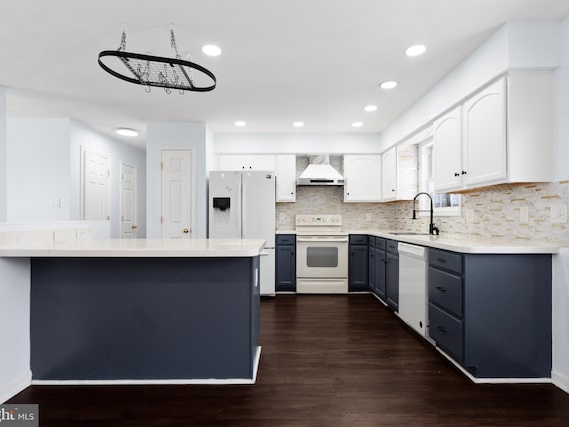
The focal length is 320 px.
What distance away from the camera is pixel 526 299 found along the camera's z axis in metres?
2.14

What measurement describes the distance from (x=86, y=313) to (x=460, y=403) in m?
2.47

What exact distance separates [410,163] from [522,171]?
2.31 m

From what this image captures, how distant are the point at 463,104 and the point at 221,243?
2359 millimetres

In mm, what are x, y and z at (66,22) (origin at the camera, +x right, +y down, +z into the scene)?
(-1534, -1345, 2265)

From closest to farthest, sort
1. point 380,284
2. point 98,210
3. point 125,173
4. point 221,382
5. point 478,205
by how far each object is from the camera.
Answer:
1. point 221,382
2. point 478,205
3. point 380,284
4. point 98,210
5. point 125,173

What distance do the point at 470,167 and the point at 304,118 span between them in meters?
2.33

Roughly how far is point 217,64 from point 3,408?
9.34 ft

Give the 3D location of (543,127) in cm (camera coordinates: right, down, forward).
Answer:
(180, -60, 219)

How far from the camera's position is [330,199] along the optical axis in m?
5.37

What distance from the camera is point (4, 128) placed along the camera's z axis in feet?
11.3

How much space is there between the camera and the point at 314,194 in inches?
212

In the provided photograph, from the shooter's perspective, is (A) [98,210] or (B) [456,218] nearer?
(B) [456,218]

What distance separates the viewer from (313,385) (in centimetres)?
212

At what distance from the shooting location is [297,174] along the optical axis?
5.42 meters

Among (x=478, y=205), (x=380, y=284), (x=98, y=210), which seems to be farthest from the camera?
(x=98, y=210)

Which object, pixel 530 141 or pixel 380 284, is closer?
pixel 530 141

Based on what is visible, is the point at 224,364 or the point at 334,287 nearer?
the point at 224,364

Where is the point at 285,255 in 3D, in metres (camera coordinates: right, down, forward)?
(0.02, 0.62, 4.72)

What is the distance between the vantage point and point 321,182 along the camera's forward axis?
4934 mm

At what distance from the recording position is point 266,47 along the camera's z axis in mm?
2561

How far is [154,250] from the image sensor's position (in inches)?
76.2

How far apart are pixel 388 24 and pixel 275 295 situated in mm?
3593
